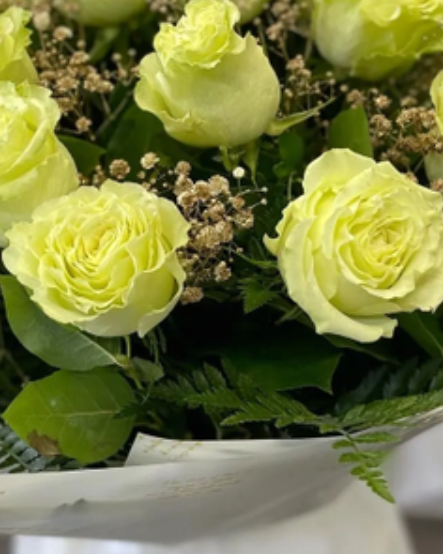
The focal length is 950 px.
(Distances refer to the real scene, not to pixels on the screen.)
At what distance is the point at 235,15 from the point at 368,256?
0.12 meters

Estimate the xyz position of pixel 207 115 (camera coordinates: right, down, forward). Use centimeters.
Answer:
(-1, -7, 40)

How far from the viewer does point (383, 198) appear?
0.36 meters

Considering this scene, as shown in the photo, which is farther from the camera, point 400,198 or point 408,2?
point 408,2

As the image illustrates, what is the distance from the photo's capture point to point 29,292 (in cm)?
41

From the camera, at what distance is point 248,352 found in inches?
17.0

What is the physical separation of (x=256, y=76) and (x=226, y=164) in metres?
0.04

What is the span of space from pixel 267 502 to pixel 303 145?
187 millimetres

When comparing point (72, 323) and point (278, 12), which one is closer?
point (72, 323)

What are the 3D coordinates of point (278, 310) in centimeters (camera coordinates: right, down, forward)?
(3, 2, 44)

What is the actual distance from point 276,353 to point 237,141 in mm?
96

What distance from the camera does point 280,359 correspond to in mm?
420

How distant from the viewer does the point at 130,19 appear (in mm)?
502

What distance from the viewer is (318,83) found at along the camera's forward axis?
0.44 m

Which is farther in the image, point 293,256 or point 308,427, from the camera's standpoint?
point 308,427

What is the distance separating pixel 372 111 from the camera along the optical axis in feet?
1.58

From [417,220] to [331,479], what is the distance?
0.19 m

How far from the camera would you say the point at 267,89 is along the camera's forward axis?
0.40 meters

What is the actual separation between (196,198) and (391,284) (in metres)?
0.08

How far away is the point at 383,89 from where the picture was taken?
49cm

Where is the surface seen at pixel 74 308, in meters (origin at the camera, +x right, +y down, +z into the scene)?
(-0.06, 0.01, 0.36)
